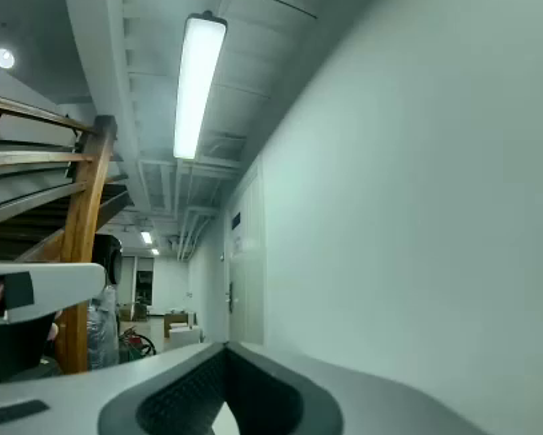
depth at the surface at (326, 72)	0.792 meters
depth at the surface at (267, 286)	1.120 meters
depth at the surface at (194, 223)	2.894 meters
